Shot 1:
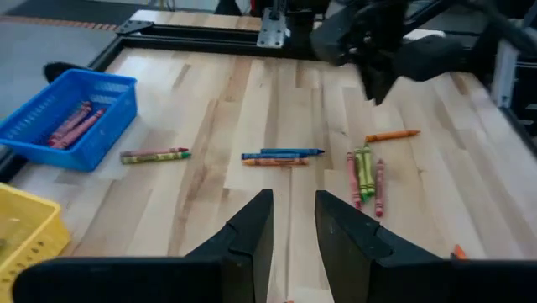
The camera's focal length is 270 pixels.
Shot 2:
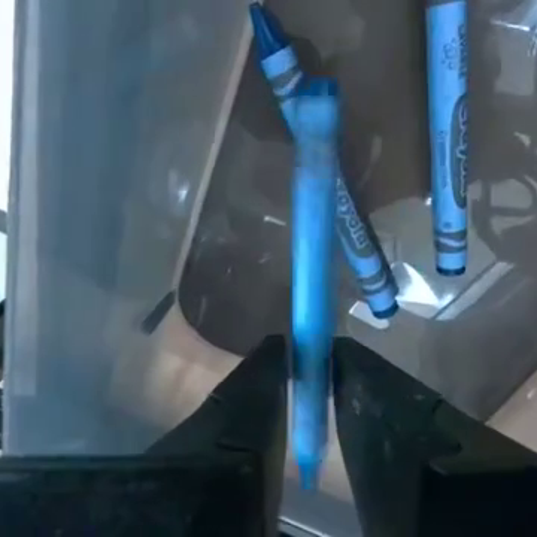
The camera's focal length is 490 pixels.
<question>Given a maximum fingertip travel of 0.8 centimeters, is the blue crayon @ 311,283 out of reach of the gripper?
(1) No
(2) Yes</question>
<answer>2</answer>
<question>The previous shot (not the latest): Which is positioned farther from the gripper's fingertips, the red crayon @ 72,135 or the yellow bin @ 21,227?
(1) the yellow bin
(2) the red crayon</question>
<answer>2</answer>
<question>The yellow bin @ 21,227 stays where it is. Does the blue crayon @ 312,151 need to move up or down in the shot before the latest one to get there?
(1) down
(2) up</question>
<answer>1</answer>
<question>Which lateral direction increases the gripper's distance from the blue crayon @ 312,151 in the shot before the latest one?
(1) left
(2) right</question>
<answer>1</answer>
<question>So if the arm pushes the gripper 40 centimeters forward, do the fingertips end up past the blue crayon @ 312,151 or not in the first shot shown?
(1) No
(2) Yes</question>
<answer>2</answer>
